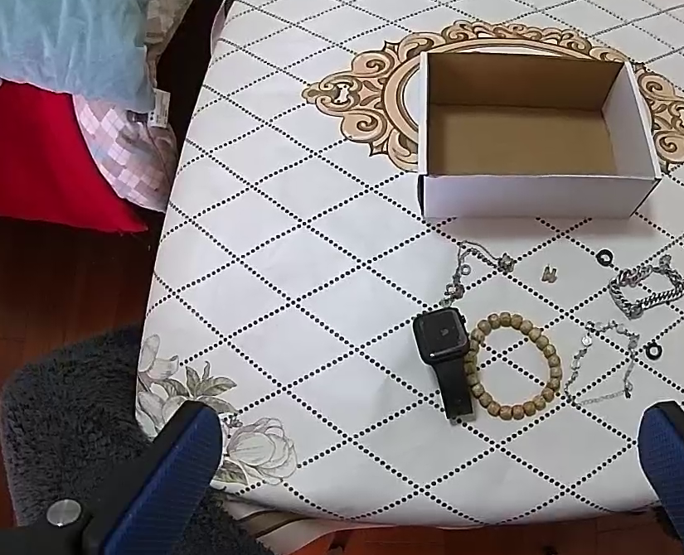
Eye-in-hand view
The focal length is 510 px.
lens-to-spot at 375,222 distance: 412 mm
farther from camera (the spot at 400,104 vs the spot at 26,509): the spot at 400,104
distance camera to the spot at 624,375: 338 mm
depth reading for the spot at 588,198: 353 mm
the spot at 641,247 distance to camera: 369 mm
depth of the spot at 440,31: 473 mm
